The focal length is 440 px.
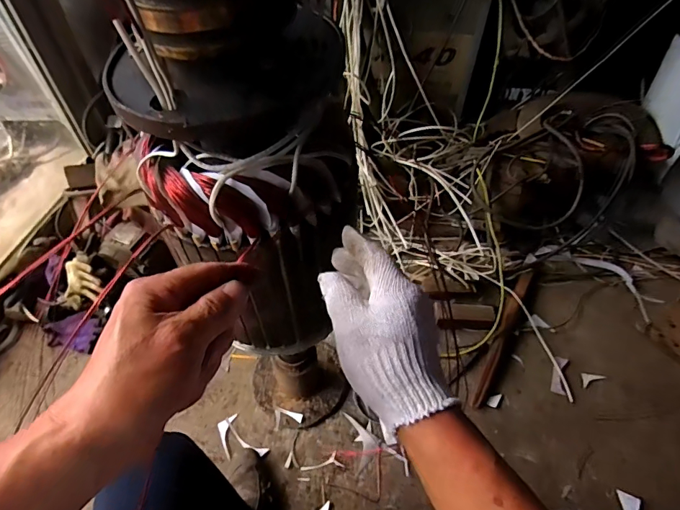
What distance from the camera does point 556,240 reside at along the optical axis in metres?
1.215

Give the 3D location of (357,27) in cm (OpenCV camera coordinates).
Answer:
(4.0, -56.1, 108.9)

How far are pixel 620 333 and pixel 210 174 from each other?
38.94 inches

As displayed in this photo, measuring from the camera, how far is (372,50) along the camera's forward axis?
1135 mm

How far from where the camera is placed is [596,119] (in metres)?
1.152

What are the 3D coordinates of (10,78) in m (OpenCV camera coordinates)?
(-0.964, -0.516, 1.197)

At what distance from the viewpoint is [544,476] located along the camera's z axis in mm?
866

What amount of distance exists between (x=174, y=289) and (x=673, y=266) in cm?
130.8

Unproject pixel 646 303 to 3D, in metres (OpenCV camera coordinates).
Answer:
(0.763, 0.122, 1.174)

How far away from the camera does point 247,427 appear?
906 mm

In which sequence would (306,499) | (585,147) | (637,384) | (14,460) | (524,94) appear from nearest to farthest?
(14,460) < (306,499) < (637,384) < (585,147) < (524,94)

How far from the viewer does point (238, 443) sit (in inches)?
34.83

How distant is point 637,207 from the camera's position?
1.174 m

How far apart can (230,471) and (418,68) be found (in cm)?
111.6

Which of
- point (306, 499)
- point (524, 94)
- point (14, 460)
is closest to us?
point (14, 460)

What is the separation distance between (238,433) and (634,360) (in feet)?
2.787

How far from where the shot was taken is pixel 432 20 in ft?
3.673

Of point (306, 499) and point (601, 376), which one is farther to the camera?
point (601, 376)

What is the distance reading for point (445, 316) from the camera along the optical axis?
1.063 m

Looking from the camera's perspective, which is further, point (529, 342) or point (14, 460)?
point (529, 342)

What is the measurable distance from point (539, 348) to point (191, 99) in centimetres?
93.2

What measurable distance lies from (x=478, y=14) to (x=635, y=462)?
1031 millimetres

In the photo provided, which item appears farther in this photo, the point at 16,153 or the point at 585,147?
the point at 16,153
